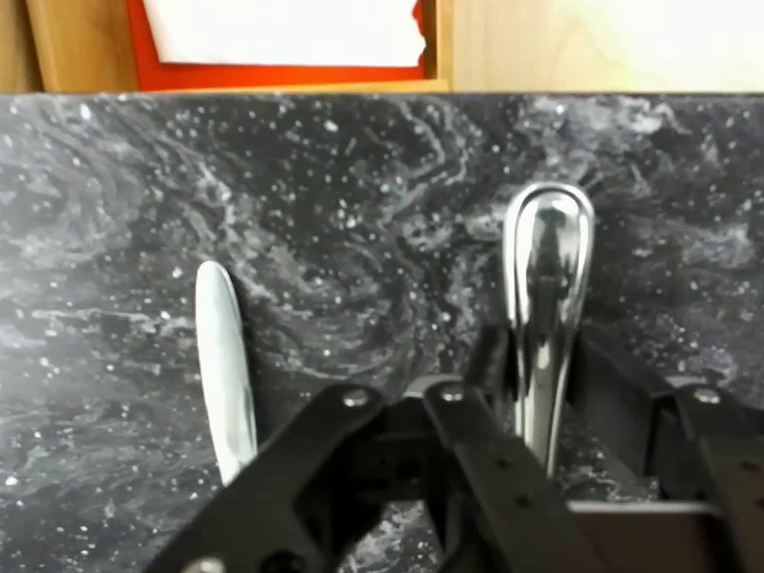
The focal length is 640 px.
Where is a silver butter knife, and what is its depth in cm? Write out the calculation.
Location: (225, 372)
Edge pixels: (201, 375), (248, 368)
Size in pixels = √((248 - 201)² + (375 - 368)²) = 48 px
True size ≈ 1.2 cm
Distance from the camera = focal length × true size / size in pixels = 640 × 1.2 / 48 = 16.0 cm
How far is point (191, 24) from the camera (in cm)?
27.3
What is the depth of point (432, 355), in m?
0.17
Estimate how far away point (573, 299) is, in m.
0.16
